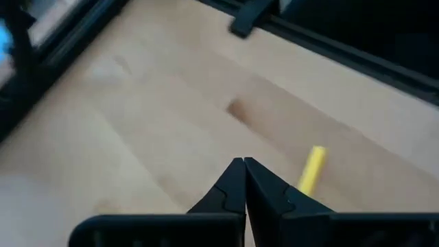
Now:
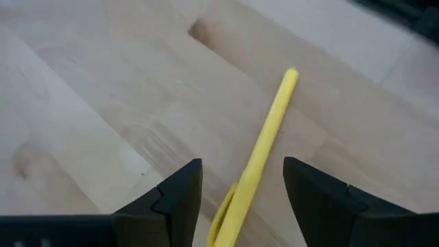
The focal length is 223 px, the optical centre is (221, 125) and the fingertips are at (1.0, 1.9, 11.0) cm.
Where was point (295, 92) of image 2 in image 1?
[324, 168]
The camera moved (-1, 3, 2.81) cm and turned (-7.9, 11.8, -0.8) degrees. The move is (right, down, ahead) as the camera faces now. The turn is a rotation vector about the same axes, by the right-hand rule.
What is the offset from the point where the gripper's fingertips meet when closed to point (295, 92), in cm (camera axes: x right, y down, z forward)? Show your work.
Same point in image 1: (324, 168)
Lens distortion: small
Corrected for the turn = (324, 168) rotated by (7.9, -11.8, 0.8) degrees = (271, 136)
Disparity in y = 136 - 92 = 44 px
Pixels from centre = 136 - 125 = 11 px
Depth = (focal length * move down - pixels from centre * move ahead) / disparity = (223 * 3 - 11 * 2.81) / 44 = (669 - 30.91) / 44 = 638.09 / 44 = 14.5 cm
Right of the camera = (x - centre x) * depth / focal length = (295 - 221) * 14.5 / 223 = 4.8 cm
Down from the camera = (y - centre y) * depth / focal length = (92 - 125) * 14.5 / 223 = -2.1 cm
From the fingertips = (right, down, depth) - fingertips = (4.8, -2.1, 14.5) - (1.0, 1.9, 11.0) = (3.8, -4.0, 3.5) cm
Is that point where the fingertips would close? no
